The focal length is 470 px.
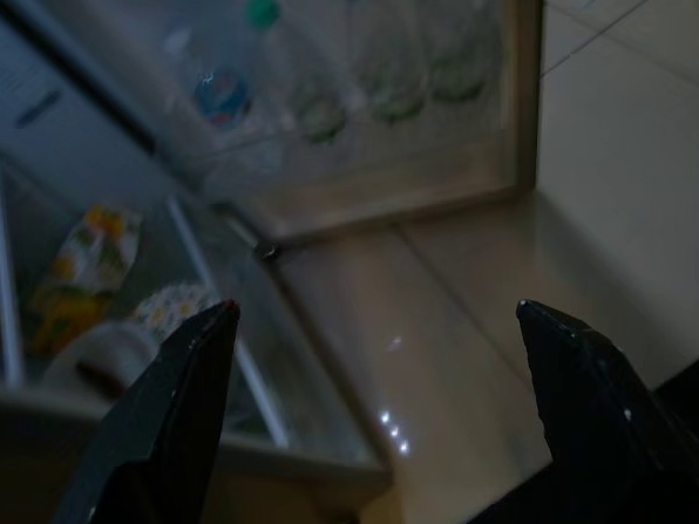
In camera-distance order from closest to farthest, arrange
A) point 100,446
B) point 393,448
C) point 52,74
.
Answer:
1. point 100,446
2. point 52,74
3. point 393,448

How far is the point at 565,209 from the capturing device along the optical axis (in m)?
0.86

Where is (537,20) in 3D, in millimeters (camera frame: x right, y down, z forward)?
(212, -272, 523)

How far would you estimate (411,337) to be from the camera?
0.84 m

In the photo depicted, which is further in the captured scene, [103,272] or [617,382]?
[103,272]

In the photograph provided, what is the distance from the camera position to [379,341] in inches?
33.72

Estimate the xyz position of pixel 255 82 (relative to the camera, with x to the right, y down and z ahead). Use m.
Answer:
(-0.104, -0.197, 0.510)

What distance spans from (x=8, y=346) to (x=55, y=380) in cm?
22.2

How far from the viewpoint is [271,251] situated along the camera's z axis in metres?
0.96

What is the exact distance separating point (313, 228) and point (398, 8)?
1.682 feet

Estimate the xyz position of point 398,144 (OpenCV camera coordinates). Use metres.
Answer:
(0.059, -0.143, 0.572)

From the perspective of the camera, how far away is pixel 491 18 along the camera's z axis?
1.484 feet

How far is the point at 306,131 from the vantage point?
1.830 ft

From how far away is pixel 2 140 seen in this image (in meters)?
0.56

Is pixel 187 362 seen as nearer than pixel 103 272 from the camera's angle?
Yes

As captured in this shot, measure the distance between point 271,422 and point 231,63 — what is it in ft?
1.28

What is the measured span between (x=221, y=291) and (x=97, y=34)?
332mm

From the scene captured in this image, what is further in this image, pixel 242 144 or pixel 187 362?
pixel 242 144

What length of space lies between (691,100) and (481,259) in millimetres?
490

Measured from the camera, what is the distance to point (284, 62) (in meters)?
0.48

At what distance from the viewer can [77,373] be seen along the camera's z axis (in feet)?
1.92

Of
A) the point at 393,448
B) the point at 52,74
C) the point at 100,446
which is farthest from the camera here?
the point at 393,448

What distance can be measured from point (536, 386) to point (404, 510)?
2.367ft
